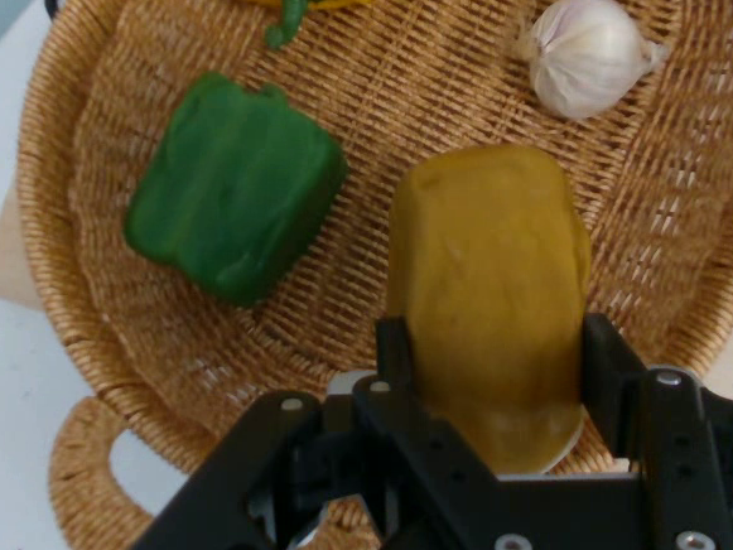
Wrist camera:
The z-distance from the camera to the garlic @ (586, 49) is 11.6 in.
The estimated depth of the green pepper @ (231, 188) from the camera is 10.9 in.
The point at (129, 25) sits 12.2 in from the camera.
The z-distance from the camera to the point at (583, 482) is 4.7 in.
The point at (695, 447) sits 4.6 in from the camera.
